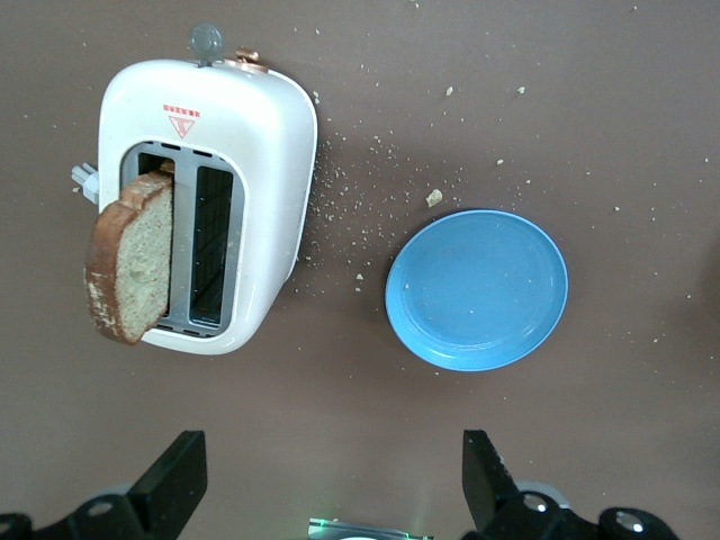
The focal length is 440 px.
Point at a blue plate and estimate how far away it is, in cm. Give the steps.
Pixel: (478, 289)
Edge pixels: (385, 290), (567, 290)
Span in pixels = 567 − 385 = 182 px
True span ≈ 19.9 cm
Distance from the camera = focal length × true span / span in pixels = 440 × 19.9 / 182 = 48.1 cm
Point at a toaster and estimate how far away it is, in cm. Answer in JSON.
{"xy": [270, 169], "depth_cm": 30.1}
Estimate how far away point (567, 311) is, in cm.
50.7
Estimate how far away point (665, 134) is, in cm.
42.4
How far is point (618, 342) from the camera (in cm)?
52.1
